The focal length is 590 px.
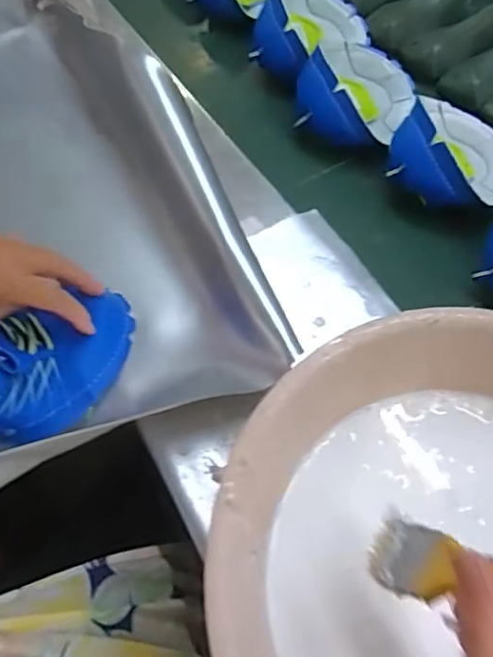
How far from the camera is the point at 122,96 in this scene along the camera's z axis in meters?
0.64

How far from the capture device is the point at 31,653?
417 mm

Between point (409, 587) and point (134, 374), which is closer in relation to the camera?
point (409, 587)

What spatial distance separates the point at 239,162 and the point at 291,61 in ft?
0.59

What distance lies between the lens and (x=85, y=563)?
48.2 centimetres

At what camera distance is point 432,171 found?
598 millimetres

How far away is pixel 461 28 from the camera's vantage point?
75.0 centimetres

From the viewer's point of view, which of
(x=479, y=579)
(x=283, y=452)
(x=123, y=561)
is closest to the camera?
(x=479, y=579)

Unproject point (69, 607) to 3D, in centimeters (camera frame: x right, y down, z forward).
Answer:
(-12.4, 19.7, 45.1)

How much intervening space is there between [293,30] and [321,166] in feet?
0.60

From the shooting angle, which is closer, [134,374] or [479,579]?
[479,579]

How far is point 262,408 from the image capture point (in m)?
0.37

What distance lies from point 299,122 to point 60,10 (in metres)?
0.36

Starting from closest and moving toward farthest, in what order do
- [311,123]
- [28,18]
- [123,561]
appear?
[123,561]
[311,123]
[28,18]

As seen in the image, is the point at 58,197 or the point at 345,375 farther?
the point at 58,197

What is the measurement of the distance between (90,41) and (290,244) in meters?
0.31

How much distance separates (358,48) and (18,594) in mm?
679

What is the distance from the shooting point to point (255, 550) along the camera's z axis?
0.37m

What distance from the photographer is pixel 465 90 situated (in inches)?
28.16

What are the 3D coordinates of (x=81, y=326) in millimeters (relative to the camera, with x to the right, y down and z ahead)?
(-134, -3, 495)

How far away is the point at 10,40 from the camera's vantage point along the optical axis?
76.7cm

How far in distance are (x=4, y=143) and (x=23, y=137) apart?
0.02 m

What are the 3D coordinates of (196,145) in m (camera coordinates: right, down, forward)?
(-0.049, -0.179, 0.569)
